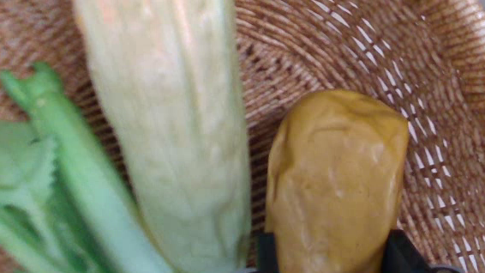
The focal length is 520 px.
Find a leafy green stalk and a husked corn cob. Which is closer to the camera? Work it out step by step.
Leafy green stalk: pixel (56, 203), depth ≈ 21.4 cm
Husked corn cob: pixel (177, 142), depth ≈ 18.3 cm
Compare the depths: 18.3 < 21.4
Answer: husked corn cob
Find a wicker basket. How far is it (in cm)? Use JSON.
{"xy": [451, 100], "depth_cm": 19.9}
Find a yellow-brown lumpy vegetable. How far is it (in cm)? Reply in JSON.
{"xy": [336, 194], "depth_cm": 18.7}
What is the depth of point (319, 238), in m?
0.19
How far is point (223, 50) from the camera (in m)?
0.17
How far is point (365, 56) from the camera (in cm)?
22.8
